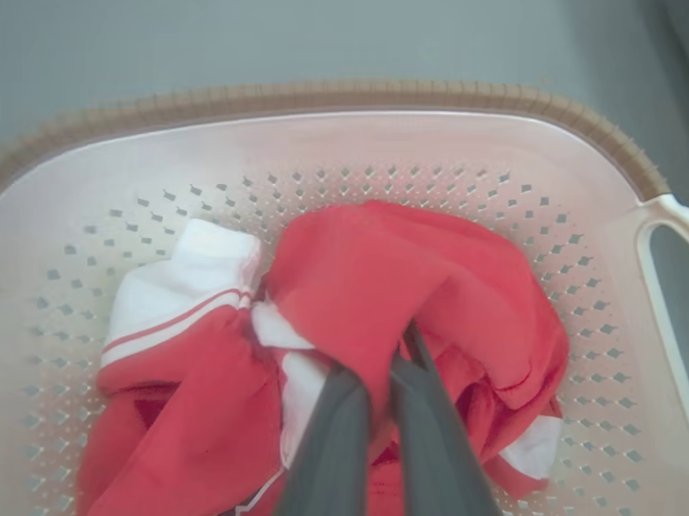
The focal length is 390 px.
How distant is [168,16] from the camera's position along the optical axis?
1.199 ft

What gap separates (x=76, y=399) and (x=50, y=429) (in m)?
0.02

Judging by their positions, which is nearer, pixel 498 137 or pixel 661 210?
pixel 661 210

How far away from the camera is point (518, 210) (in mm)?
201

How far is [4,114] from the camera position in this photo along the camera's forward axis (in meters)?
0.34

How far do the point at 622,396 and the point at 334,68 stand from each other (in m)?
0.34

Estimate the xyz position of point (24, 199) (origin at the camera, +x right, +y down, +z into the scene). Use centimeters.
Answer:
(-15.2, -2.8, 19.9)

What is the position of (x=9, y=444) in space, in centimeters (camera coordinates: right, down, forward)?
(-15.4, 8.6, 18.2)

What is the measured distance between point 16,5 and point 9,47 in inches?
1.76

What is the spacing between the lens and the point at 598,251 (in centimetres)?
16.9

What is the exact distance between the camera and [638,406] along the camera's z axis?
15.2 centimetres

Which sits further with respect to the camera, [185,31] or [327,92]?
[185,31]

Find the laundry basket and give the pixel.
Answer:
(121,147)

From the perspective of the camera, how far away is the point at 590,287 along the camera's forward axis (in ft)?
0.57

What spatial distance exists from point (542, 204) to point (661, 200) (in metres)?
0.06

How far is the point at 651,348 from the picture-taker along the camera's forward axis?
5.74 inches

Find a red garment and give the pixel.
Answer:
[373,273]

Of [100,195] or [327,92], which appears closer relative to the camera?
[327,92]

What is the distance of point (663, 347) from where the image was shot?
0.458 ft
